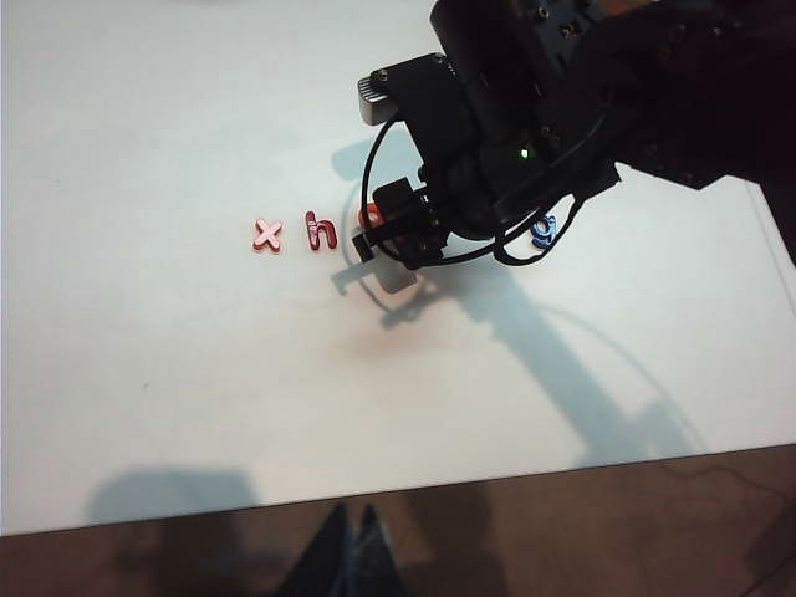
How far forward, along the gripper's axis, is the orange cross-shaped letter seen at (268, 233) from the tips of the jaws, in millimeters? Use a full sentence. The approach depth from the fingertips to the orange cross-shaped letter seen at (268, 233) is about 336 mm.
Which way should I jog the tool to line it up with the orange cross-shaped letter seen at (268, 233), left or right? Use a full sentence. Measured against the claw, the orange cross-shaped letter seen at (268, 233) lies left.
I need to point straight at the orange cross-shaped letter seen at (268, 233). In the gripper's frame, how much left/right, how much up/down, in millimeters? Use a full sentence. In the tool frame, pointing the fingers straight at the orange cross-shaped letter seen at (268, 233) calls for a shift of 101 mm to the left and 85 mm down.
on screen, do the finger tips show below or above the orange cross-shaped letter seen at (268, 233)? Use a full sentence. In the image, the finger tips are below the orange cross-shaped letter seen at (268, 233).
